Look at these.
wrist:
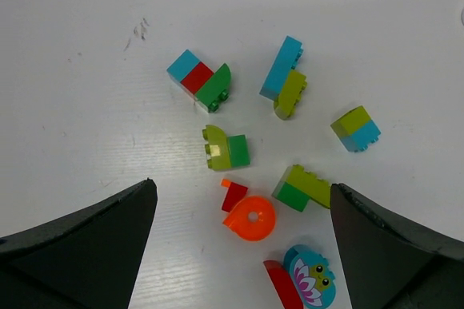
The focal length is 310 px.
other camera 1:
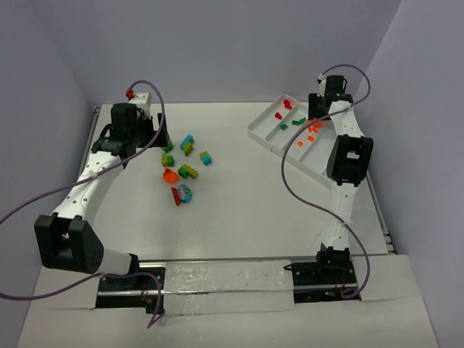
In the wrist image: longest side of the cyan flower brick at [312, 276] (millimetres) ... 67
